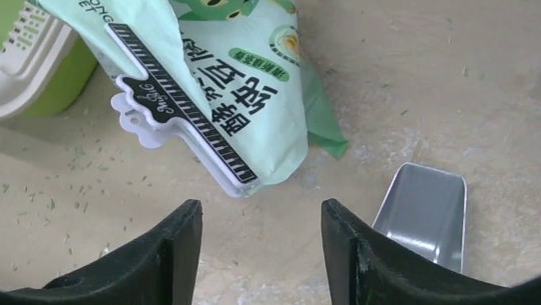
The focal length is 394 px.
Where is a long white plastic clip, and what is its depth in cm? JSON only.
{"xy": [178, 114], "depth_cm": 23.7}
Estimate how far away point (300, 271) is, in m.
0.37
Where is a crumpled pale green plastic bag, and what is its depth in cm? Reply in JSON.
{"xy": [237, 69], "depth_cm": 29.3}
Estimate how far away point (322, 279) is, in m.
0.37
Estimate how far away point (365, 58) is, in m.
0.40
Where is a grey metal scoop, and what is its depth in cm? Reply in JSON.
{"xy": [427, 214], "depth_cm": 34.1}
